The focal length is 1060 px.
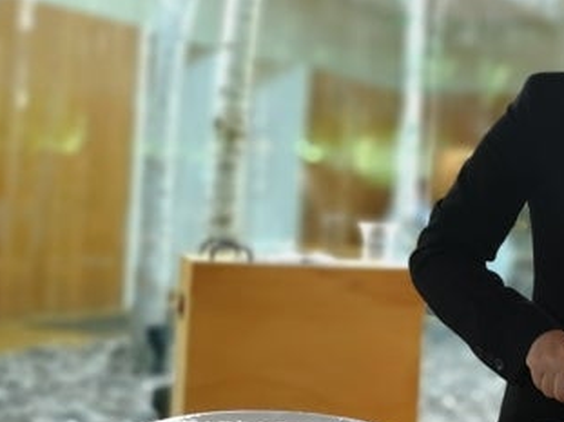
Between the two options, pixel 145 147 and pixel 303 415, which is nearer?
pixel 303 415

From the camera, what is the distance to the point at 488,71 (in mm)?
5795

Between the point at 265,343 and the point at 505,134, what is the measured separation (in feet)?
6.28

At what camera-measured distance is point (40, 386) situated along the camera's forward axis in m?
4.73

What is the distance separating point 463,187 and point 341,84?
3.96 meters

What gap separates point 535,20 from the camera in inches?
231

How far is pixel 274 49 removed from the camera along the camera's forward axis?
513 centimetres

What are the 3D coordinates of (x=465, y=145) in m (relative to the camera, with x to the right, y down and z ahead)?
(1.01, -0.36, 5.77)

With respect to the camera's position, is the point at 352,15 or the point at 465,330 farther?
the point at 352,15

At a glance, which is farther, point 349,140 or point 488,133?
point 349,140

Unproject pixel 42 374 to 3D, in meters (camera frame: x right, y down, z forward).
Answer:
(-1.01, 0.69, 4.73)

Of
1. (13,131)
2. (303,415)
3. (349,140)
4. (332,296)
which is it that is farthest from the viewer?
(349,140)

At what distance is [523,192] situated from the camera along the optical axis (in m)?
1.60

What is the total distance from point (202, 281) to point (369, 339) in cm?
57

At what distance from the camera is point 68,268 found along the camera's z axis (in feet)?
15.6

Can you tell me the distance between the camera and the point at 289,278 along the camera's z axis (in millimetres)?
3383

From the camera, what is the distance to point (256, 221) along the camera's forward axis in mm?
5050

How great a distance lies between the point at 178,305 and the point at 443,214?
7.02 feet

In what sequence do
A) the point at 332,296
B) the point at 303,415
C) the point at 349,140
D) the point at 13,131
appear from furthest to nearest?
the point at 349,140 > the point at 13,131 > the point at 332,296 > the point at 303,415

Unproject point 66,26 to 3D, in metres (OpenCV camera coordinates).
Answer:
(-0.91, -0.79, 4.60)

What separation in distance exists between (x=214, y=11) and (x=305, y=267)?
1.83 metres

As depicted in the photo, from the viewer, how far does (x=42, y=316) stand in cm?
472

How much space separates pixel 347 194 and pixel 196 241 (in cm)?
94
